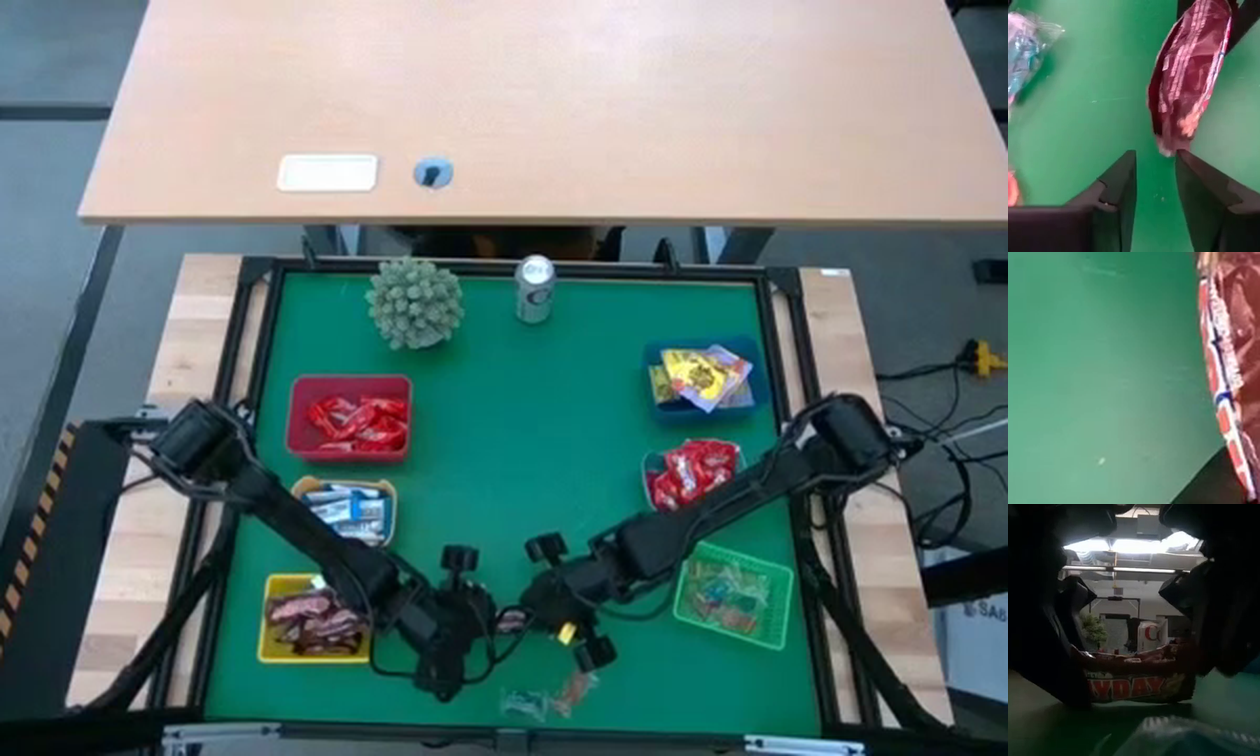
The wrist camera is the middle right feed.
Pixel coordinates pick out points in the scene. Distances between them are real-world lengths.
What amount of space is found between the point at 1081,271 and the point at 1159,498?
0.186 ft

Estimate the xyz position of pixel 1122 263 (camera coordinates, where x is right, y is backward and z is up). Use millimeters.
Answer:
(-2, -132, 27)

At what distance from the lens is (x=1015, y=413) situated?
12.7 centimetres

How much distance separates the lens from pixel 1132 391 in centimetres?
12.2

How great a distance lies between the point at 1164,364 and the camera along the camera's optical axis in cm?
12.2

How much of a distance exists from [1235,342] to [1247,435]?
15mm

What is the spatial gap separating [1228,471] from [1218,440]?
0.027 metres

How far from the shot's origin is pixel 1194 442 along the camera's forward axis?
0.380 feet

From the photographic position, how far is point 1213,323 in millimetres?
91

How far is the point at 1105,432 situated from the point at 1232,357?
43 mm

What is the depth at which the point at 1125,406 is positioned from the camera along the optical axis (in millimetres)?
122

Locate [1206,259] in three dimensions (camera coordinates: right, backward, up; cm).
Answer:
(1.3, -9.6, 2.1)

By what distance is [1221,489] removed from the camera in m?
0.082

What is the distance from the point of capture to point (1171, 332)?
0.407 ft

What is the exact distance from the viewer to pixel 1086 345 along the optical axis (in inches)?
5.03

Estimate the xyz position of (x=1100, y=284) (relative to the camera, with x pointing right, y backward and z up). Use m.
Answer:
(-0.007, -0.132, 0.022)
